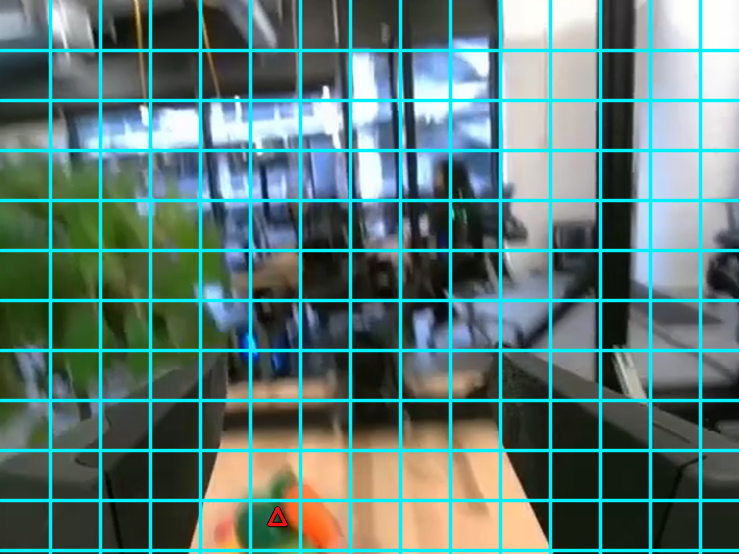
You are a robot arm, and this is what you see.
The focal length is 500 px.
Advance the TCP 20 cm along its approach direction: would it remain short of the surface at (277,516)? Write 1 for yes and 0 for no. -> 1
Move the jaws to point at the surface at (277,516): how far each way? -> Adjust 4.0 cm left and 33.6 cm down.
